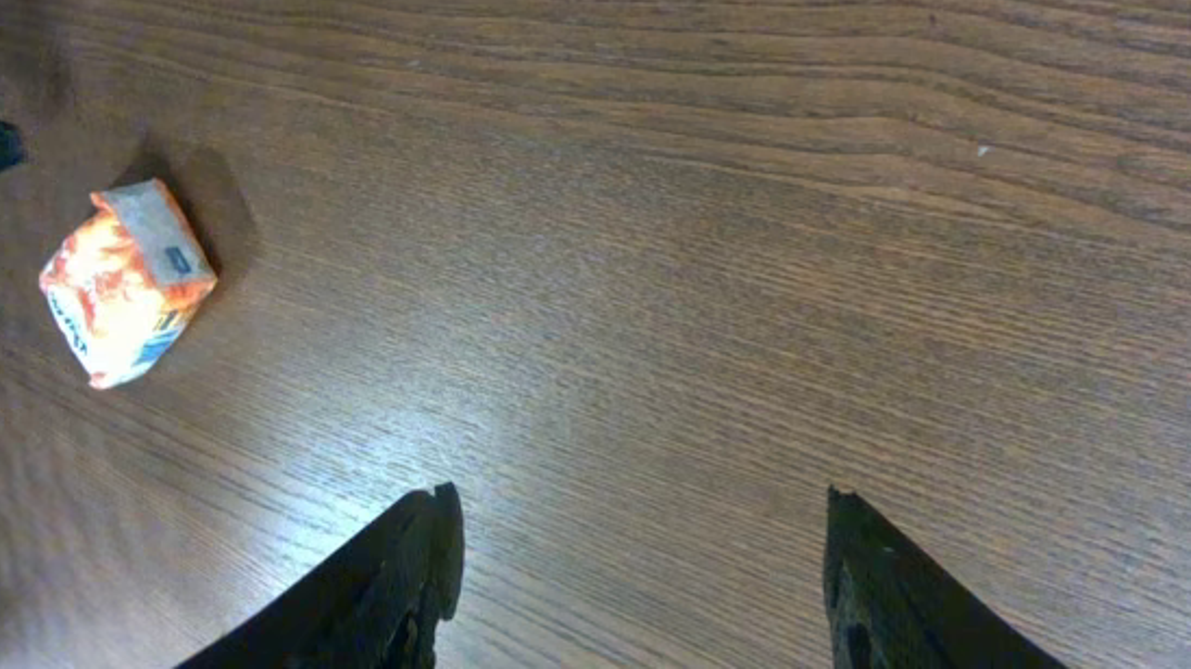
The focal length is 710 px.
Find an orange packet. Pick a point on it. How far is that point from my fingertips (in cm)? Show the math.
Where the fingertips would meet: pixel (622, 534), depth ≈ 9.5 cm
Orange packet: pixel (124, 276), depth ≈ 24.8 cm
Ahead = object depth - fingertip depth = 24.8 - 9.5 = 15.3 cm
Right of the fingertips ≈ -17.7 cm
Down from the fingertips ≈ -3.4 cm
Straight-line distance = √(ahead² + right² + down²) = √(15.3² + (-17.7)² + (-3.4)²) = 23.6 cm
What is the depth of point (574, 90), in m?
0.191
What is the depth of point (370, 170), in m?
0.228
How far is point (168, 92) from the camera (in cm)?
27.7
